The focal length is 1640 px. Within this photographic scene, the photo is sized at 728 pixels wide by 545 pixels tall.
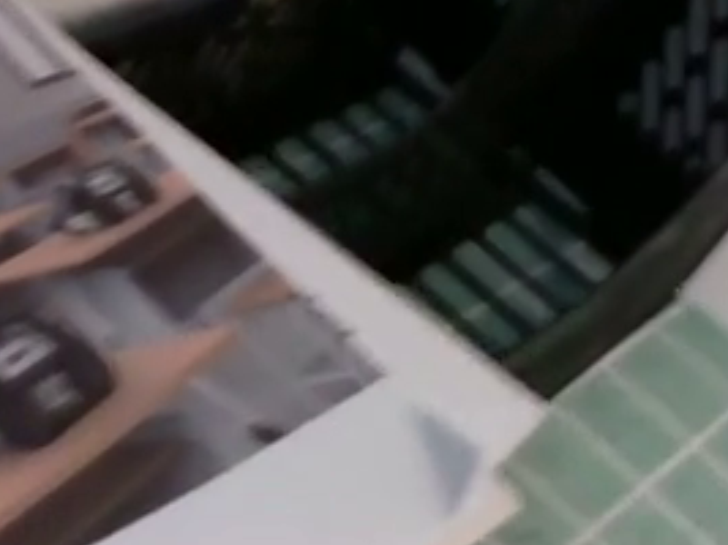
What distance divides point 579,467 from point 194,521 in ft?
0.81

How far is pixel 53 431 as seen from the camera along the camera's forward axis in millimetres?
390

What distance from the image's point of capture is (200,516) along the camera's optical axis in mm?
390

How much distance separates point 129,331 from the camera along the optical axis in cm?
42.1

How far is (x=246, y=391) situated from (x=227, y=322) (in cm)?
2.2

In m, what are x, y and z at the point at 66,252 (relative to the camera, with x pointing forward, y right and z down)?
(0.430, -0.078, -0.005)

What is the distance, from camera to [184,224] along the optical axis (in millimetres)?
451

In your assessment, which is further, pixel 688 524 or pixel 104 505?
pixel 688 524

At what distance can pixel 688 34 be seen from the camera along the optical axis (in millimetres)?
623

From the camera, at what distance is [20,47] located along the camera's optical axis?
0.47m

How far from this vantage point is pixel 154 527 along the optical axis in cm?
38.3

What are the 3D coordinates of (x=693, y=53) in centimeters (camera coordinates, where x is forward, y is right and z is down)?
(62.5, 12.2, -8.1)

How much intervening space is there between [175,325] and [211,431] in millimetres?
34

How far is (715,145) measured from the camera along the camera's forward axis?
638mm

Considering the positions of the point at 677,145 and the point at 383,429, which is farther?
the point at 677,145

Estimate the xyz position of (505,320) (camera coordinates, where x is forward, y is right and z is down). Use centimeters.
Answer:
(64.0, 5.5, 1.9)

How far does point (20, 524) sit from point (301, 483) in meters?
0.07

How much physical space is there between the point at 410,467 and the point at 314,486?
29mm

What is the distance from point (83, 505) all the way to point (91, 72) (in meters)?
0.15

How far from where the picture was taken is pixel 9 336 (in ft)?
1.33
